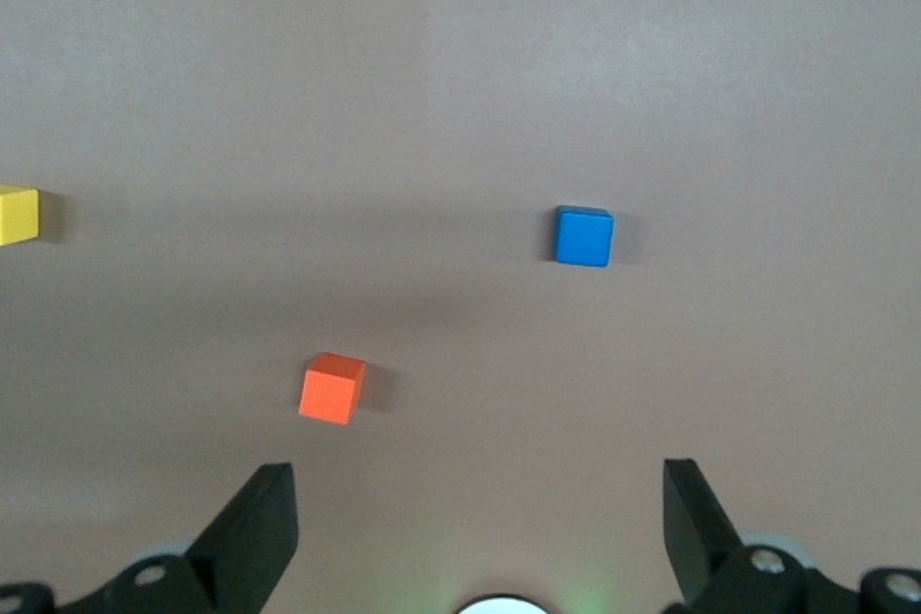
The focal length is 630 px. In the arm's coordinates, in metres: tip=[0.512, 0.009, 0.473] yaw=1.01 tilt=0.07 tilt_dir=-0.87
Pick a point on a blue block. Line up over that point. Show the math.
Blue block: pixel (584, 228)
Where the gripper would land: (516, 214)
Gap right in the picture ≈ 0.065 m
Gap up in the picture ≈ -0.008 m
Picture right, in the arm's axes = (cos(yaw), sin(yaw)) = (cos(1.01), sin(1.01)) = (0.532, 0.847)
Picture up, in the arm's axes = (-sin(yaw), cos(yaw)) = (-0.847, 0.532)
Move = gap right * picture right + gap up * picture up = 0.065 * (0.532, 0.847) + (-0.008) * (-0.847, 0.532) = (0.041, 0.051) m
Goal = tip + move = (0.512, 0.009) + (0.041, 0.051) = (0.553, 0.060) m
Length of the move = sqrt(0.041^2 + 0.051^2) = 0.065 m
Lined up before moving (within 0.02 m)? 0.065 >= 0.02, so no
